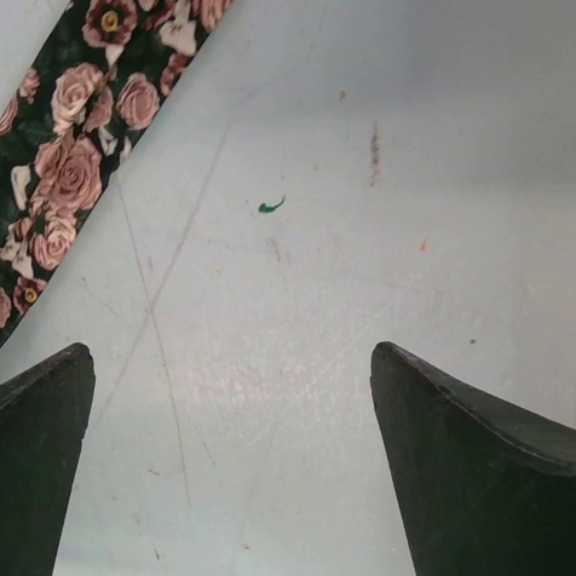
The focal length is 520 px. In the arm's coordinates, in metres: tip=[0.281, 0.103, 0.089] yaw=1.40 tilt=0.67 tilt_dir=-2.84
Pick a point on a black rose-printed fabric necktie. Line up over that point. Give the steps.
Black rose-printed fabric necktie: pixel (122, 45)
Going straight down, the gripper lands at: (298, 278)
Offset right in the picture ≈ -0.070 m
Offset up in the picture ≈ 0.095 m
Picture right, in the arm's axes = (cos(yaw), sin(yaw)) = (cos(1.40), sin(1.40)) = (0.170, 0.985)
Picture up, in the arm's axes = (-sin(yaw), cos(yaw)) = (-0.985, 0.170)
Move = offset right × picture right + offset up × picture up = -0.070 × (0.170, 0.985) + 0.095 × (-0.985, 0.170) = (-0.105, -0.053) m
Target = tip + move = (0.281, 0.103) + (-0.105, -0.053) = (0.176, 0.050) m
Distance to move = √((-0.105)² + (-0.053)²) = 0.118 m
Lined up before the move (within 0.02 m)? 0.118 ≥ 0.02, so no
